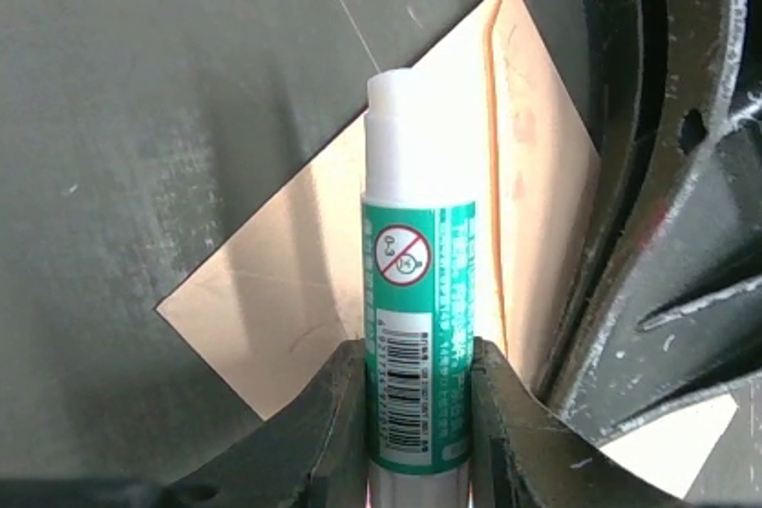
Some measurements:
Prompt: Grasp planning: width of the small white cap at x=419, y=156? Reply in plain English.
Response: The real-world width of the small white cap at x=419, y=156 is close to 1.7 centimetres.

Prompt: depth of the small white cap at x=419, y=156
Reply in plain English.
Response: The distance from the camera to the small white cap at x=419, y=156 is 11.2 centimetres.

